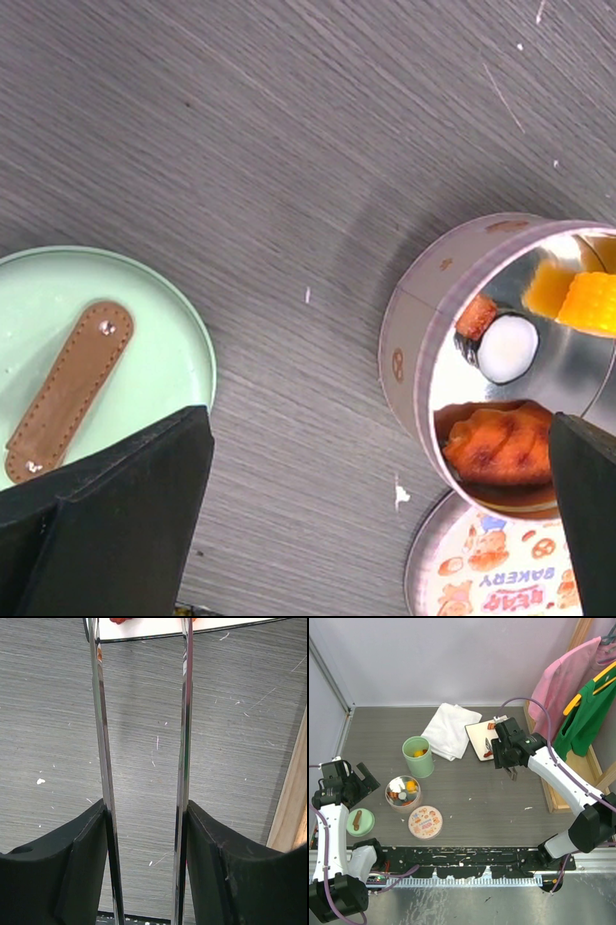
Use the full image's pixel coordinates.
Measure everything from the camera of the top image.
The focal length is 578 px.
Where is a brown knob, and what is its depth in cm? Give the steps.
Pixel: (63, 368)
Edges: (45, 381), (89, 406)
Size in pixels = sqrt((89 - 45)^2 + (406 - 381)^2) = 51 px
Physical size ≈ 1.8 cm
Distance from the camera = focal length * physical size / size in pixels = 578 * 1.8 / 51 = 20.4 cm
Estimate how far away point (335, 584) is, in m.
0.316
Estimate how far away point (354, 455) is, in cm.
29.6
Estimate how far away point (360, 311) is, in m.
0.275
